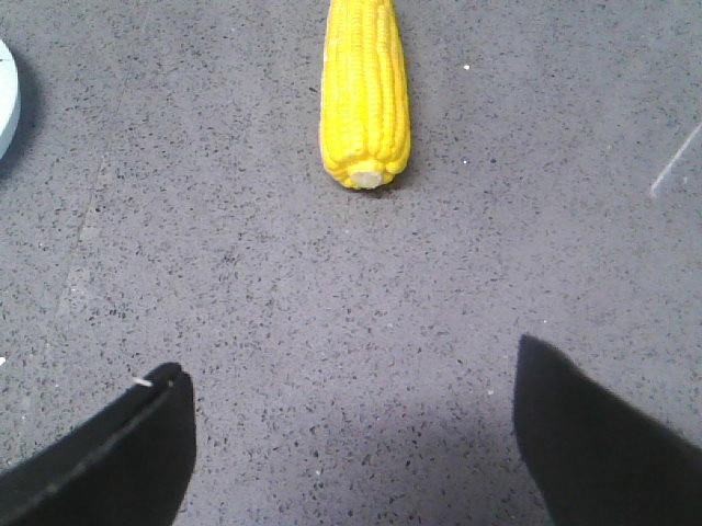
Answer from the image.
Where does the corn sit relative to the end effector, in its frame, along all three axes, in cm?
That's 0.5 cm right, 3.2 cm up and 19.9 cm forward.

